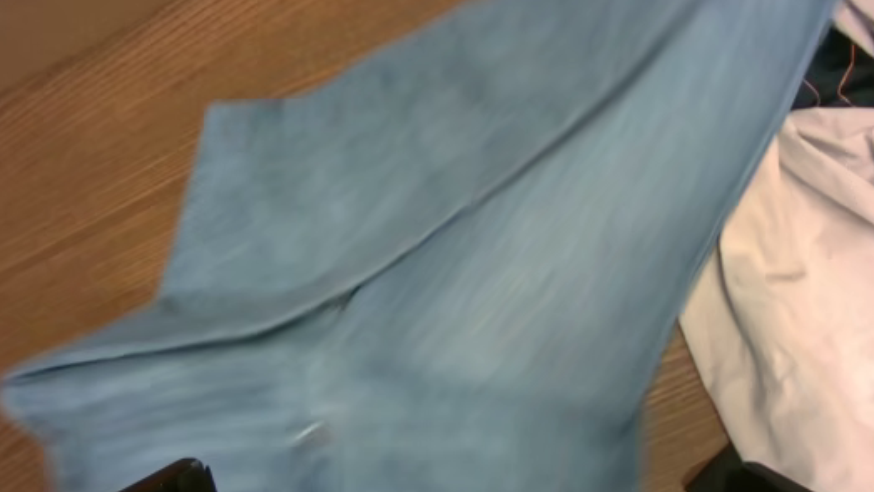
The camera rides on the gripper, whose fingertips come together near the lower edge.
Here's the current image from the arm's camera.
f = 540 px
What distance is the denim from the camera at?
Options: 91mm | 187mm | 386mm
386mm

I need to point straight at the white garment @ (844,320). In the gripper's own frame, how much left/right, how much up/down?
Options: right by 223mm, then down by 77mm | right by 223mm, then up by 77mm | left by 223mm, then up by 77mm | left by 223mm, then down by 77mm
right by 223mm, then down by 77mm

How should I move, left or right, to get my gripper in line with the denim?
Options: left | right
left

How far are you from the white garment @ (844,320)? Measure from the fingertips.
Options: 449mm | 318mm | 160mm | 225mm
318mm

